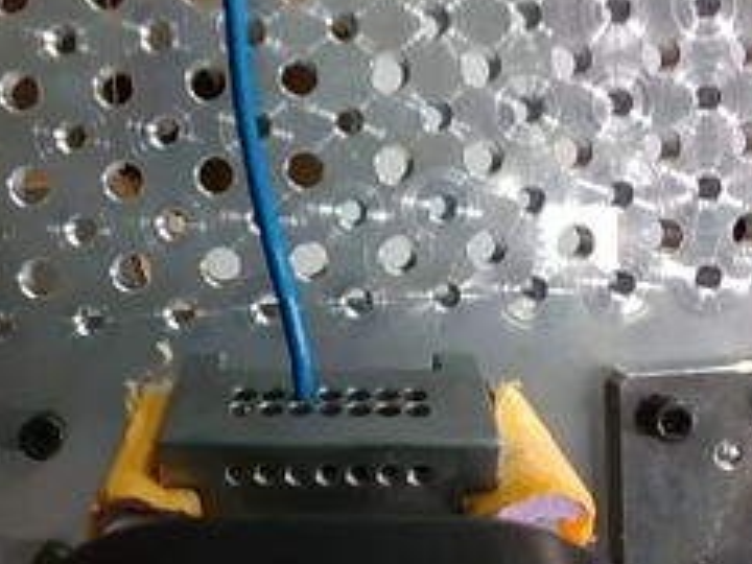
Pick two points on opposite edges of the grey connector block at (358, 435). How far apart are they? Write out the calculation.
Actual size ≈ 3.9 cm
Opposite edges: (164, 435), (496, 435)
Size in pixels = 496 - 164 = 332 px
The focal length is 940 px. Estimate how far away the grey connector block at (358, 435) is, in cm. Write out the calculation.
Distance from the camera = focal length · actual size / size in pixels = 940 · 3.9 / 332 = 11.0 cm
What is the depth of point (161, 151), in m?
0.206
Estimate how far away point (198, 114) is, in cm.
20.5
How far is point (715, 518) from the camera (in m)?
0.218
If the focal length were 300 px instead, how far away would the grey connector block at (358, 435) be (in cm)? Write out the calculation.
Distance from the camera = focal length · actual size / size in pixels = 300 · 3.9 / 332 = 3.5 cm
